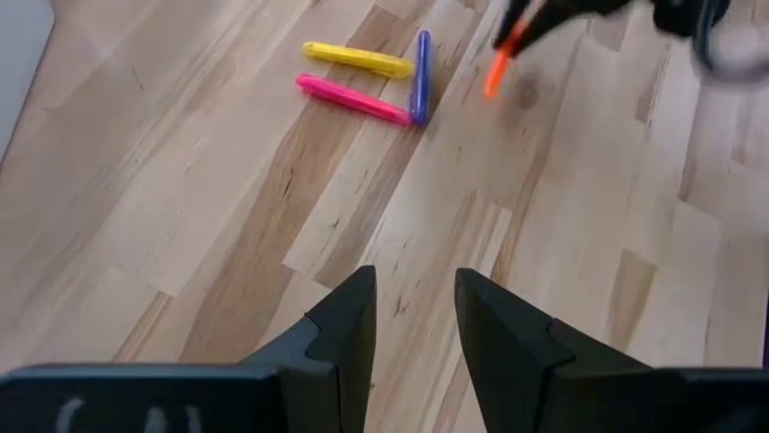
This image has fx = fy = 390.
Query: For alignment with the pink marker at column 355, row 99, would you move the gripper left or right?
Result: left
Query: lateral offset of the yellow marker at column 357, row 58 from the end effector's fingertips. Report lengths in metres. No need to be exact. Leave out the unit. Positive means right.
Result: -0.03
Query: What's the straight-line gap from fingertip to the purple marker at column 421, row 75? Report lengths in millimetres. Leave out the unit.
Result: 240
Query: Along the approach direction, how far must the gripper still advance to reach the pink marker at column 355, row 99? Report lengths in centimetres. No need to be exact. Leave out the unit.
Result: 21
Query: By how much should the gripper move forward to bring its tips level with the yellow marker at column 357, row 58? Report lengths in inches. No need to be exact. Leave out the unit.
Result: 9
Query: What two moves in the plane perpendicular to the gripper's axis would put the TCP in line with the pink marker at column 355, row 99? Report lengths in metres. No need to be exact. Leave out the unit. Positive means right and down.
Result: [-0.03, -0.04]
